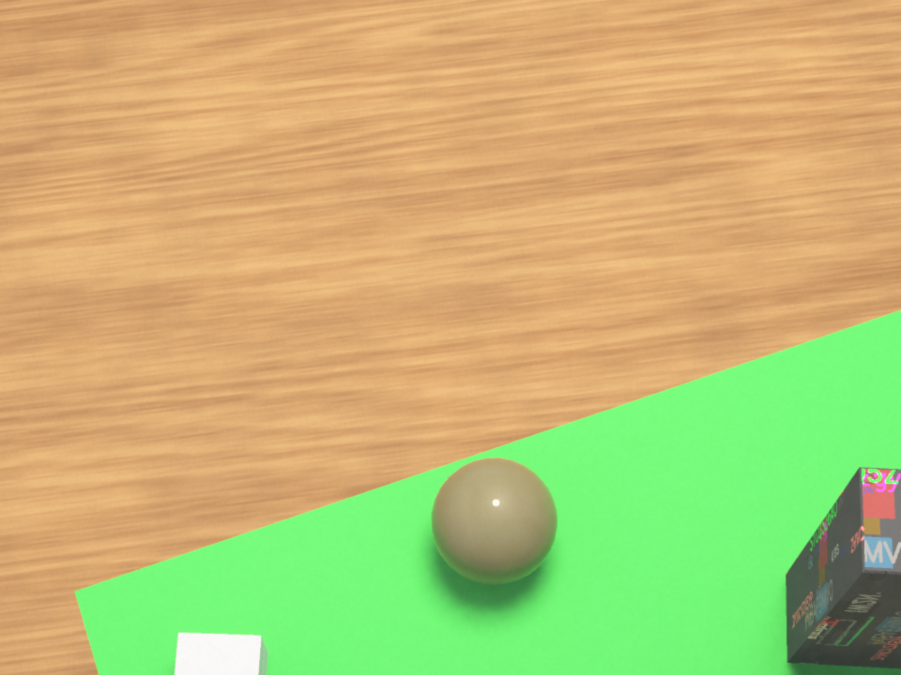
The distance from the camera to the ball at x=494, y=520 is 79.9 centimetres.
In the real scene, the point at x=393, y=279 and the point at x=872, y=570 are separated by 30.9 centimetres, point to point.
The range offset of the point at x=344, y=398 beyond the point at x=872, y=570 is 19.7 centimetres.
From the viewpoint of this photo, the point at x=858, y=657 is 81.4 centimetres away.
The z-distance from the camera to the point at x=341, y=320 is 89.4 centimetres.
